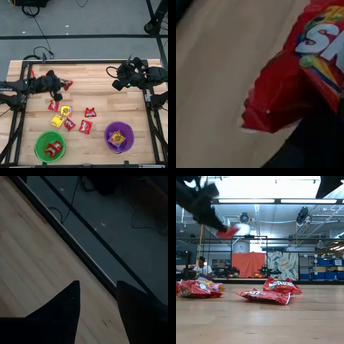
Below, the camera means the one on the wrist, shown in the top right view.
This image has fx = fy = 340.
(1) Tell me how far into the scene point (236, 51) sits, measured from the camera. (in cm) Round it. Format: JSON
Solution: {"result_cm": 36}
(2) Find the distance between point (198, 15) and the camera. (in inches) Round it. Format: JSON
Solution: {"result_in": 16}
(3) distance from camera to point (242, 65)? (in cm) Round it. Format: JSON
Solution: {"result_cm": 35}
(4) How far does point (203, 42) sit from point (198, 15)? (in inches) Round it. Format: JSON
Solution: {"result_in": 2}
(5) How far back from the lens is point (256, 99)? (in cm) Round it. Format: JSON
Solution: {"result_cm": 11}
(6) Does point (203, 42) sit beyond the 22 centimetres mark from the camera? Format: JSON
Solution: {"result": true}
